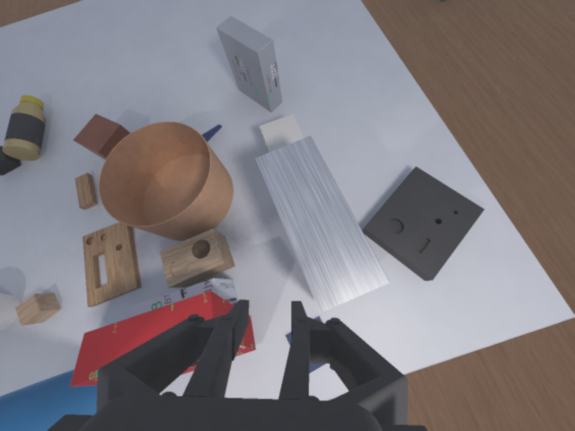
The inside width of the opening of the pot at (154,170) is 145 mm.
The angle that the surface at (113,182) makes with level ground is 90 degrees.
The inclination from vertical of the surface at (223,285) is 0 degrees.
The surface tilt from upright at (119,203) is 0 degrees.
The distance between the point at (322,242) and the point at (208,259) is 161 mm.
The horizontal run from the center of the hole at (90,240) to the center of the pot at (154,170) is 160 mm.
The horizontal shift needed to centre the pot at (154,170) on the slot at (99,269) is 163 mm.
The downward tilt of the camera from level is 72 degrees.
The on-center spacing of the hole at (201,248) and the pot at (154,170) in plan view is 108 mm.
